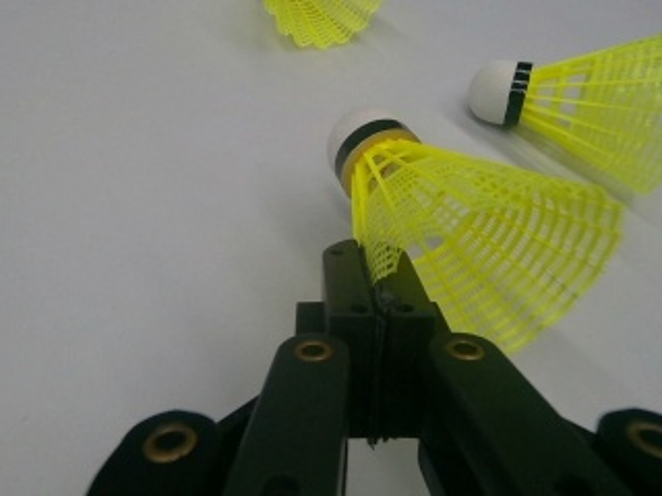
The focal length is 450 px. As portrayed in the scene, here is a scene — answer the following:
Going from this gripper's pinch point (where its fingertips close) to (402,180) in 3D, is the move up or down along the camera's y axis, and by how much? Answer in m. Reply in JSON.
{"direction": "up", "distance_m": 0.021}

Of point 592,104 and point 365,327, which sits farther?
point 592,104

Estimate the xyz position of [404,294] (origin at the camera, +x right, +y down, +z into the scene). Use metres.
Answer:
(0.013, 0.009, 0.083)

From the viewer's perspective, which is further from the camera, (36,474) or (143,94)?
(143,94)

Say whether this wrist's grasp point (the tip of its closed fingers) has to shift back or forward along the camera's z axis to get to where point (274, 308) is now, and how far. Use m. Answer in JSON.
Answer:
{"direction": "forward", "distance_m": 0.028}

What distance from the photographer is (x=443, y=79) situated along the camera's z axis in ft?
0.735

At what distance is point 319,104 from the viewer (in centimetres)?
19.8

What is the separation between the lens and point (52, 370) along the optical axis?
0.394ft

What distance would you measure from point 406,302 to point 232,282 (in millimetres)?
78

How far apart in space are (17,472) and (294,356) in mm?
88

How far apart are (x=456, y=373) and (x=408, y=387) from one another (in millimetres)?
14

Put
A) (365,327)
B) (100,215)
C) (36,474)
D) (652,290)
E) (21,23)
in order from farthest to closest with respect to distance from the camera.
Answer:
(21,23) > (652,290) > (100,215) > (36,474) > (365,327)

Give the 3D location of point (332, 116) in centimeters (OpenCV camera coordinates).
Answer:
(0.0, -5.7, 19.5)

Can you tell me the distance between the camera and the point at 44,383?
0.118 metres

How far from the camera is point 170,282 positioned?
0.460 ft

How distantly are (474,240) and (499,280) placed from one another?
0.044ft

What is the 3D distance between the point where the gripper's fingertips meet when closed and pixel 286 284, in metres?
0.040

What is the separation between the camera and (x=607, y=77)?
6.69 inches

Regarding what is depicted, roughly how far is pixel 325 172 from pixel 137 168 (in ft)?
0.229

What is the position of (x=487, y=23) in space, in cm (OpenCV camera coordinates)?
(9.1, -13.1, 26.2)

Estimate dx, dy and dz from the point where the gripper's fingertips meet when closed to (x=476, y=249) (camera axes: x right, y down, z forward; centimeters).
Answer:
(3.6, -0.6, 1.9)

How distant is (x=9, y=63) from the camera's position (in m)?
0.182

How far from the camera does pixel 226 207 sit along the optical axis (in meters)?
0.159

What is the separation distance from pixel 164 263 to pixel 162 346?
28 mm

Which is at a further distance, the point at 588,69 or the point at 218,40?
the point at 218,40

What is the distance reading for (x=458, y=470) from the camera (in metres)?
0.065

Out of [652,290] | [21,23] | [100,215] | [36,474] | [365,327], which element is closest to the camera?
[365,327]
